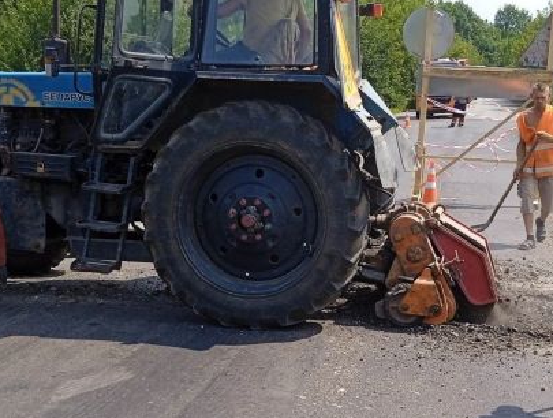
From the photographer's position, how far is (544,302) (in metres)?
7.22

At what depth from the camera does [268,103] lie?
6405mm

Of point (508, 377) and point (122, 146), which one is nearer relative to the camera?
point (508, 377)

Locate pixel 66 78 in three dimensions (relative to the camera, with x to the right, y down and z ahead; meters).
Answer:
(-1.55, -0.97, 7.04)

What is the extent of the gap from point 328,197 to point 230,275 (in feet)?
2.95

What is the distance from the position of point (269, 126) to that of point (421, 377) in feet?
6.43

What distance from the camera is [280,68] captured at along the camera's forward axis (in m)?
6.43

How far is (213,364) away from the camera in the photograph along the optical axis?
5.69 meters

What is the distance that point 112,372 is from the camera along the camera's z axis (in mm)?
5531

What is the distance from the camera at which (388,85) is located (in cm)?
3301

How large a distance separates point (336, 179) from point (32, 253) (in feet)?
9.03

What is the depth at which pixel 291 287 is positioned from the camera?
21.0 feet

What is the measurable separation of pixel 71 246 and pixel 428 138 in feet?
57.7

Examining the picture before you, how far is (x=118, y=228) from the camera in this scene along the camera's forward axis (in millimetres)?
6729

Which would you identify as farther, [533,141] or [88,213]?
[533,141]

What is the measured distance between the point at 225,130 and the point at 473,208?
278 inches

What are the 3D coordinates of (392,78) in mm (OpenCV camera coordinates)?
(4167, -4683, 33715)

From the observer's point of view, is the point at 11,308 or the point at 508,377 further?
the point at 11,308

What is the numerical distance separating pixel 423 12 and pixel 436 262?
229 inches

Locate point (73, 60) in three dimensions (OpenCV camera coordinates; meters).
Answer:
(-1.58, -1.15, 7.38)

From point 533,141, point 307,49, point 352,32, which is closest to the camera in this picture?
point 307,49

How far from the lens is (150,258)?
263 inches

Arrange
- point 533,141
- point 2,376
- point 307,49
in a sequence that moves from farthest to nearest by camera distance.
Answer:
point 533,141 > point 307,49 > point 2,376
